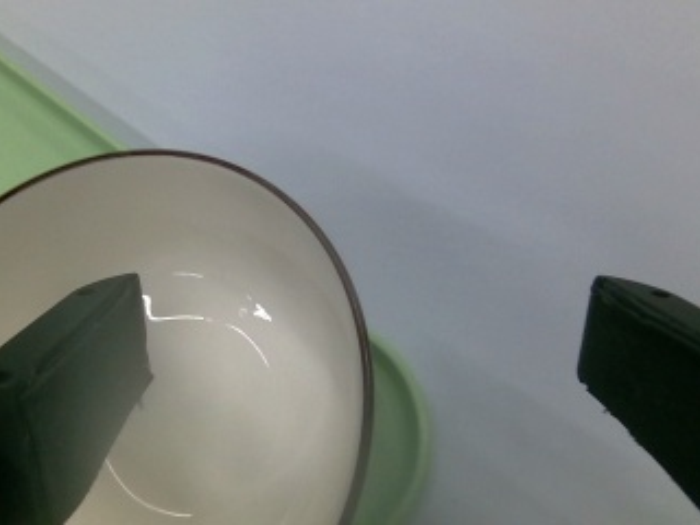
camera range to the bowl @ (217, 362) (cm) = 15.4
measured depth of the surface at (173, 451) (cm) = 14.5
depth reading for the surface at (71, 47) (cm) = 22.2
the bowl @ (217, 362) to the surface at (578, 302) dist (cm) = 11.7
farther one between the surface at (578, 302) and the surface at (425, 31) = surface at (425, 31)
